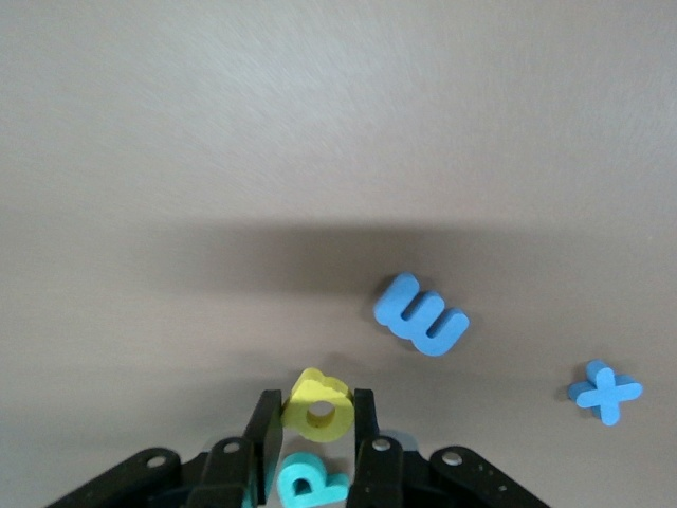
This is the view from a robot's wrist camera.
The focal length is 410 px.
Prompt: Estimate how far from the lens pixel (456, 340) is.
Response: I'd say 0.177 meters.

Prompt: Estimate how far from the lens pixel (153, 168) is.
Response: I'd say 0.165 meters.

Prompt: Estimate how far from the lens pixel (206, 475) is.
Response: I'd say 0.101 meters.

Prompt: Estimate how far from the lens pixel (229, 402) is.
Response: I'd say 0.188 meters.

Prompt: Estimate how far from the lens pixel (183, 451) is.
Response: I'd say 0.193 meters.

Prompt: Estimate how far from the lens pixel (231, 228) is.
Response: I'd say 0.171 meters.

